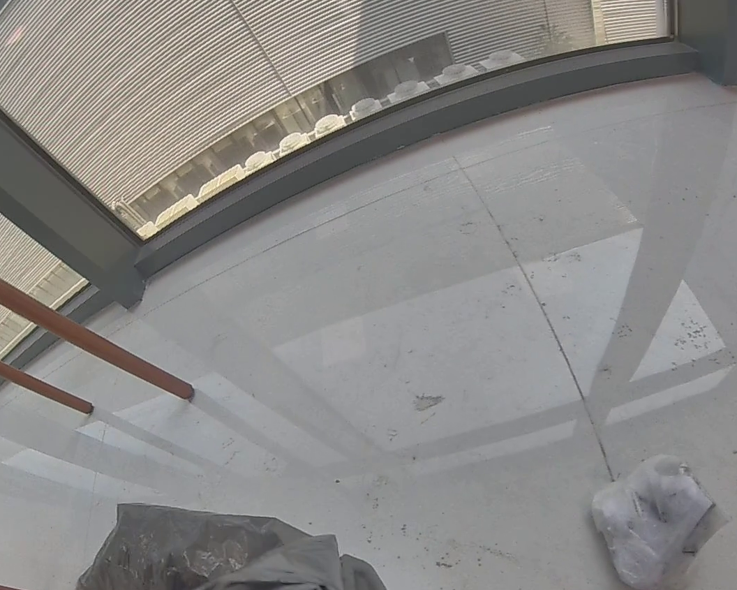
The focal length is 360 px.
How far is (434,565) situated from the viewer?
27.6 cm

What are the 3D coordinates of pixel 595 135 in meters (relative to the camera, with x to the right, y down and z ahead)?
(0.384, -0.284, 0.559)

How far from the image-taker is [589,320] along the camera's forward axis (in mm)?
378

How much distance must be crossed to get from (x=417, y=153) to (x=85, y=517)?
0.935 m

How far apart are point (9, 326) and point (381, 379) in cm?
133.5

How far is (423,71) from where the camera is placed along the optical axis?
68.3 cm

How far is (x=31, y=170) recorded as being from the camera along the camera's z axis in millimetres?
580

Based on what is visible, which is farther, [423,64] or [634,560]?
[423,64]

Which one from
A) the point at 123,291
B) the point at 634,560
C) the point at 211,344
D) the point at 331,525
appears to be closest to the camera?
the point at 634,560

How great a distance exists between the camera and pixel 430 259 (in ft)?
1.699

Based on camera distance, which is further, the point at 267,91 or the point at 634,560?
the point at 267,91

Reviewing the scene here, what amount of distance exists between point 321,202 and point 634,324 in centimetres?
56.4

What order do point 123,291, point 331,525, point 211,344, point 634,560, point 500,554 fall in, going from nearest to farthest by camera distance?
point 634,560
point 500,554
point 331,525
point 211,344
point 123,291

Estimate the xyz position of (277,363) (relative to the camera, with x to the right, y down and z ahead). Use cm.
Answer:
(-13.1, 9.6, 50.4)

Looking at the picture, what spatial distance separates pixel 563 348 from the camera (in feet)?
1.212

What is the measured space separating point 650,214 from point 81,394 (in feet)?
3.758

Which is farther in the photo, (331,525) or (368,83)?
(368,83)

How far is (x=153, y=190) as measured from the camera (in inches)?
30.50

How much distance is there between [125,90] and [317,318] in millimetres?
618

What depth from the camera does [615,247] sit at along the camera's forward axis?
422 millimetres

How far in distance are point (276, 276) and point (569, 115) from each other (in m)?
0.613

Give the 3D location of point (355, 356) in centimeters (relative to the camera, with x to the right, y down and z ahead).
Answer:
(-1.6, 7.8, 46.1)

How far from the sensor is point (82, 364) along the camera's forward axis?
75.7cm
